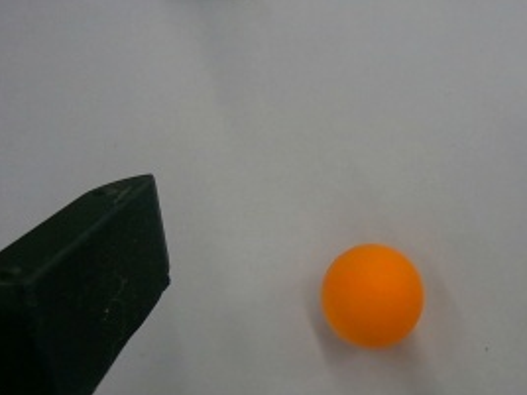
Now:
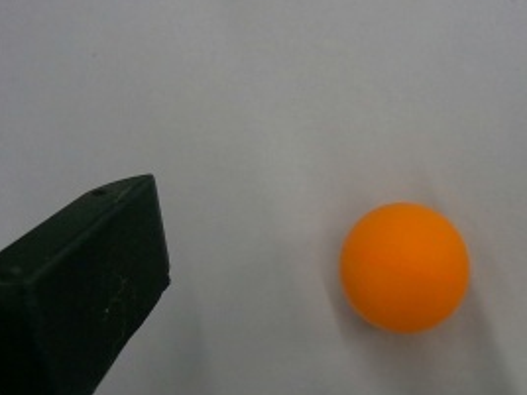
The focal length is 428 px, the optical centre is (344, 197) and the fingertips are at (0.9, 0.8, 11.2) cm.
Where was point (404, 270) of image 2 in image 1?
[372, 292]
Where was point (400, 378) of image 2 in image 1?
[373, 394]
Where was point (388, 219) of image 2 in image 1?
[360, 255]
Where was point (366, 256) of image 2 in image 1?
[343, 284]
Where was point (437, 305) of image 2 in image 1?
[399, 321]
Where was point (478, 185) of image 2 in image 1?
[432, 232]
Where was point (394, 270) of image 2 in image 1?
[364, 292]
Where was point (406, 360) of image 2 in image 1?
[376, 378]
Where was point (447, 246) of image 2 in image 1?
[408, 277]
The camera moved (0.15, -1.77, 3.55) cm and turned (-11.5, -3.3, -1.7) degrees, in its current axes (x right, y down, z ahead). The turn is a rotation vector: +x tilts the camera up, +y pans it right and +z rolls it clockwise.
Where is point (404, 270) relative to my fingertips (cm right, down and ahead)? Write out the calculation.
Match in image 1: (372, 292)
Lens distortion: small
Corrected for the turn = (372, 292) rotated by (11.5, 3.3, 1.7) degrees = (394, 206)
Disparity in y = 206 - 270 = -64 px
Pixels from centre = 206 - 197 = 9 px
Depth = (focal length * move down - pixels from centre * move ahead) / disparity = (428 * (-1.77) - 9 * 3.55) / (-64) = (-757.56 - 31.95) / (-64) = -789.51 / (-64) = 12.3 cm
Right of the camera = (x - centre x) * depth / focal length = (404 - 344) * 12.3 / 428 = 1.7 cm
Down from the camera = (y - centre y) * depth / focal length = (270 - 197) * 12.3 / 428 = 2.1 cm
Offset = (right, down, depth) - fingertips = (1.7, 2.1, 12.3) - (0.9, 0.8, 11.2) = (0.8, 1.3, 1.1) cm
Between the fingers? maybe
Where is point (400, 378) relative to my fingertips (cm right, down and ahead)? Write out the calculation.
Match in image 1: (373, 394)
Lens distortion: small
Corrected for the turn = (373, 394) rotated by (11.5, 3.3, 1.7) degrees = (391, 299)
Disparity in y = 299 - 378 = -79 px
Pixels from centre = 299 - 197 = 102 px
Depth = (focal length * move down - pixels from centre * move ahead) / disparity = (428 * (-1.77) - 102 * 3.55) / (-79) = (-757.56 - 362.1) / (-79) = -1119.66 / (-79) = 14.2 cm
Right of the camera = (x - centre x) * depth / focal length = (400 - 344) * 14.2 / 428 = 1.9 cm
Down from the camera = (y - centre y) * depth / focal length = (378 - 197) * 14.2 / 428 = 6.0 cm
Offset = (right, down, depth) - fingertips = (1.9, 6.0, 14.2) - (0.9, 0.8, 11.2) = (1.0, 5.2, 3.0) cm
Between the fingers? no
